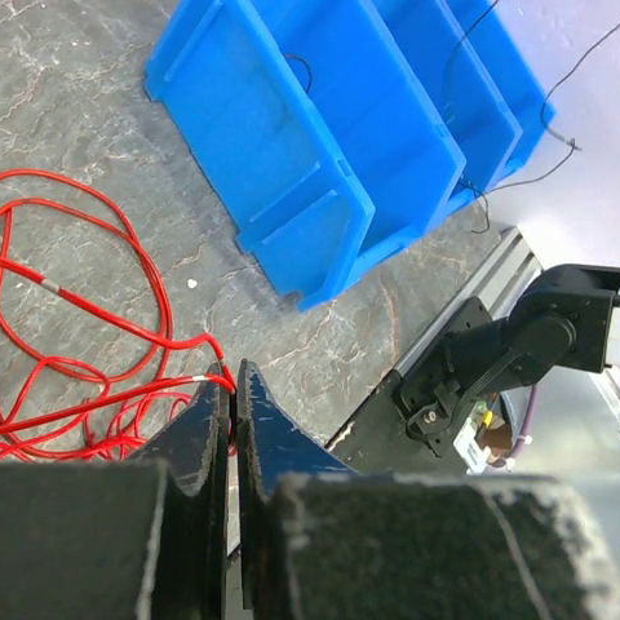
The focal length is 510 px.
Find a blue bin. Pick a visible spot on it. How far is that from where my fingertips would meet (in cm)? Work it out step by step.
Where the fingertips would meet: pixel (233, 377), depth ≈ 14.9 cm
Blue bin: pixel (332, 175), depth ≈ 30.2 cm
Ahead = object depth - fingertip depth = 30.2 - 14.9 = 15.3 cm
Right of the fingertips ≈ 5.6 cm
Down from the fingertips ≈ -10.1 cm
Straight-line distance = √(ahead² + right² + down²) = √(15.3² + 5.6² + (-10.1)²) = 19.2 cm
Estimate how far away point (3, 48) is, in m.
0.325
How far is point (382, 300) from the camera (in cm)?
46.4
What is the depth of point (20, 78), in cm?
32.5
